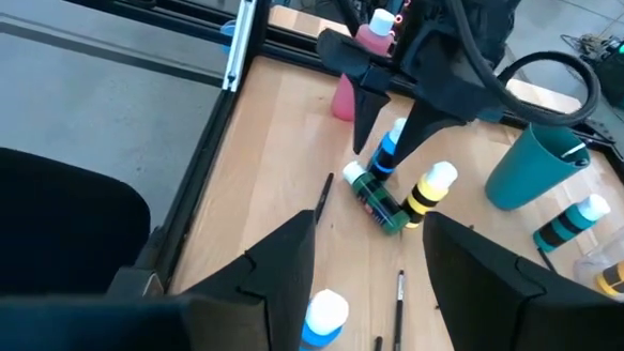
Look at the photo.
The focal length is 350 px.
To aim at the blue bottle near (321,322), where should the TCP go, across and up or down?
0.9 in to the left and 5.1 in down in the tool frame.

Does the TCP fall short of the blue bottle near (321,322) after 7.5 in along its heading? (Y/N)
N

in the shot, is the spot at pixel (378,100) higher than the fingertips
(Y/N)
Y.

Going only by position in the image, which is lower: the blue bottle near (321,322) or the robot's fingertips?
In the image, the blue bottle near (321,322) appears lower than the robot's fingertips.

